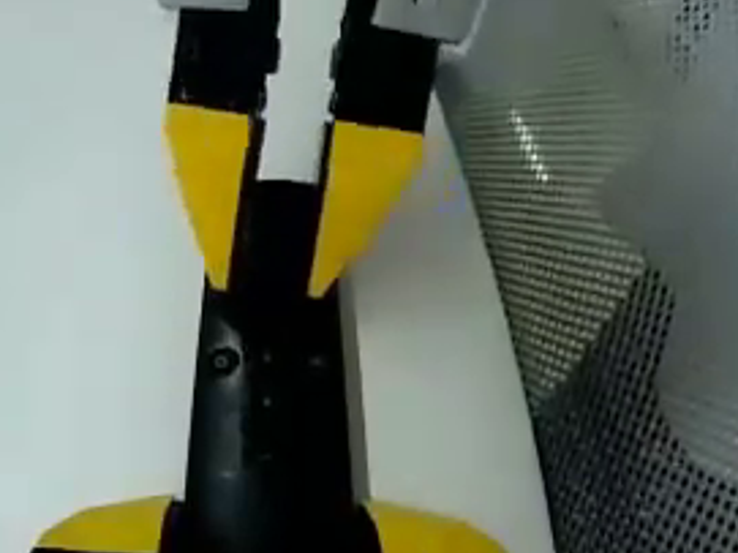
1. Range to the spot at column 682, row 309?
about 148 mm
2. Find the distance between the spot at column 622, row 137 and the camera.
about 177 mm
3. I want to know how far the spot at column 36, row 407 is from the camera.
about 138 mm
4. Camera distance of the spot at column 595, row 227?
about 179 mm
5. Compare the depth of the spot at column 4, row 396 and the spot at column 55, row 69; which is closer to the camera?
the spot at column 4, row 396
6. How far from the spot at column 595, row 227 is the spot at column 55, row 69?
about 251 mm
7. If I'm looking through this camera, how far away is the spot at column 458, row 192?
about 209 mm
